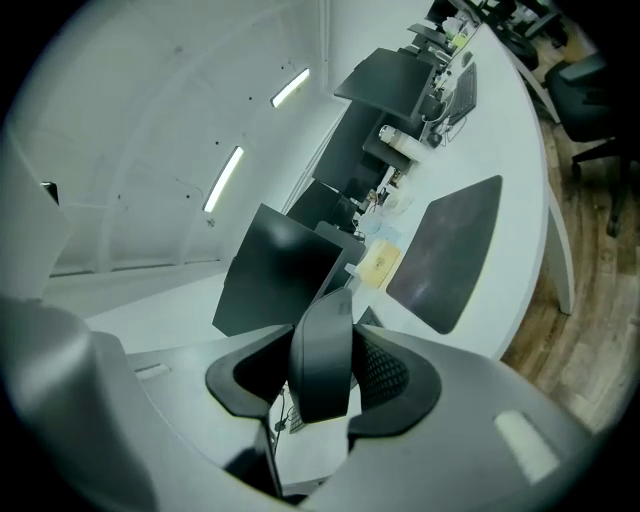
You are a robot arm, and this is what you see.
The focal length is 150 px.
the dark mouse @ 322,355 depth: 0.08 metres
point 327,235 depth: 0.63 metres
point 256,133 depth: 2.62 metres
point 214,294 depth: 2.30 metres
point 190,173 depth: 1.91 metres
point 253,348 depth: 0.06 metres
